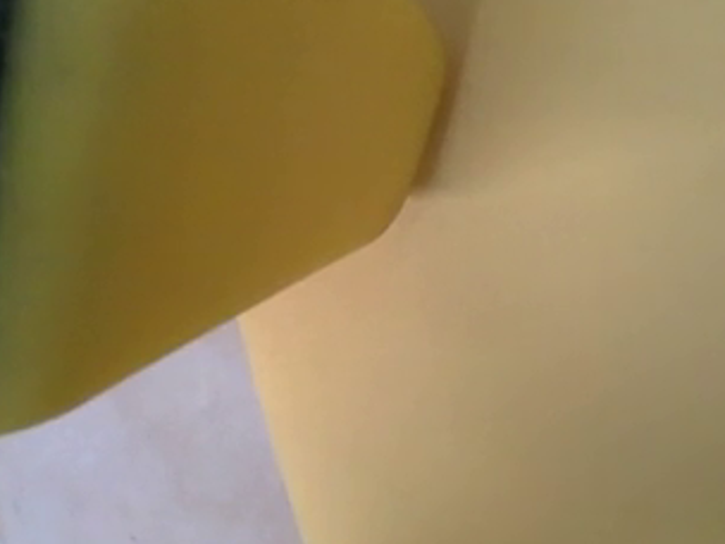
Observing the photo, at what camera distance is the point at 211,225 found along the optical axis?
52 mm

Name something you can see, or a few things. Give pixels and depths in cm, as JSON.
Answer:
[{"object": "folded paper", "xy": [664, 375], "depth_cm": 6.8}]

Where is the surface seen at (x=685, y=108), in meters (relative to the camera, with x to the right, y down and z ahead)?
(0.022, -0.011, 0.064)

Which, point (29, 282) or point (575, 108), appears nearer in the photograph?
point (29, 282)

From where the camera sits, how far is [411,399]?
3.19 inches

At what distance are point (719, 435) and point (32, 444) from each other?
8.4 cm

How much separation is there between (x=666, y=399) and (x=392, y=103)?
1.14 inches

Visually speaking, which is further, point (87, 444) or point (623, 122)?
point (87, 444)

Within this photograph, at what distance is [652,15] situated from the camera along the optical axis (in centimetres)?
6.5

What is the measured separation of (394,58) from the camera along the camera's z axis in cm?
6.5

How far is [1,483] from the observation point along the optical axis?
0.121m

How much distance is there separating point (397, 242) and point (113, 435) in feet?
0.152

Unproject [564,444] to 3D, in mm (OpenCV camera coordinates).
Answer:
(16, 14, 73)

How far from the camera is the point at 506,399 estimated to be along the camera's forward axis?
0.248 ft

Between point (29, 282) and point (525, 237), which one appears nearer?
point (29, 282)

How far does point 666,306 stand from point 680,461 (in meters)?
0.012

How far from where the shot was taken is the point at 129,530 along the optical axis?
0.107m

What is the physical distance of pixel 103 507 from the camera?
0.358ft
